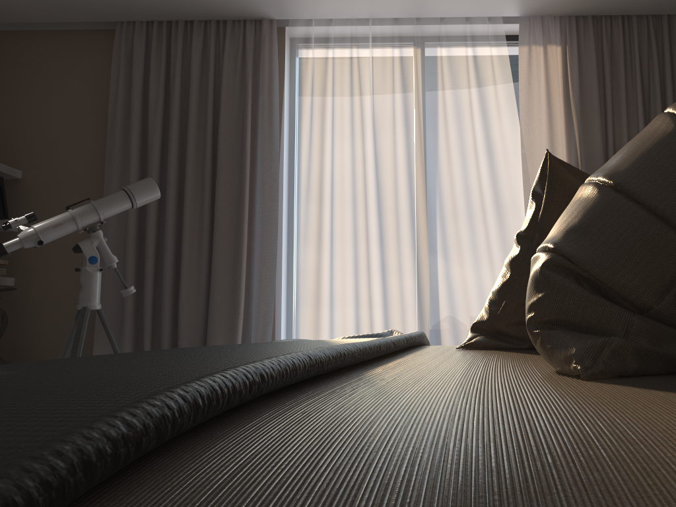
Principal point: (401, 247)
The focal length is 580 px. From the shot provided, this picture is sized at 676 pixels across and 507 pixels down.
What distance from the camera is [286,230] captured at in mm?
3433

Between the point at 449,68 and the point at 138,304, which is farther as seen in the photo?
the point at 449,68

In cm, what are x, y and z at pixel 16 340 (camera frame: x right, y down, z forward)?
(-227, 55, 343)

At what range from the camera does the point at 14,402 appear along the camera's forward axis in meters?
0.40

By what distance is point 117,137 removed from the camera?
3.46 metres

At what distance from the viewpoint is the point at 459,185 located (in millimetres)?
3484

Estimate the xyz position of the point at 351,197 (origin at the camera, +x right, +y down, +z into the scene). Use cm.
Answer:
(-30, -30, 345)

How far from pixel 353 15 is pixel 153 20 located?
123cm

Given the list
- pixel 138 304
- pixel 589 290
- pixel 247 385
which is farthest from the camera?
pixel 138 304

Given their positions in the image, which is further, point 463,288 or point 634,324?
point 463,288

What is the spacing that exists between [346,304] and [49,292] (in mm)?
1784

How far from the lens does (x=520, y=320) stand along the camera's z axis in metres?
1.19

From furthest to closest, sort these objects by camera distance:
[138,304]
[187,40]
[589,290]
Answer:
1. [187,40]
2. [138,304]
3. [589,290]

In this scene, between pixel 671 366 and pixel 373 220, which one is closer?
pixel 671 366

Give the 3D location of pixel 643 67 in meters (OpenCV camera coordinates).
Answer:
(1.46, -1.09, 3.51)

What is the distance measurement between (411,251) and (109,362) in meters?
2.75

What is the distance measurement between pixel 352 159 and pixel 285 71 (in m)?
0.69

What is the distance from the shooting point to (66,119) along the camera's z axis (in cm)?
358

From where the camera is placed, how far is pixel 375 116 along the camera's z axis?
3.48 m

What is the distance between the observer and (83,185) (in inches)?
139

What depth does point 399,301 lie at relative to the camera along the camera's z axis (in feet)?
11.0

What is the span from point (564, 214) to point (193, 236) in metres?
2.89

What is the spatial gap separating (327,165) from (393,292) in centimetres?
88
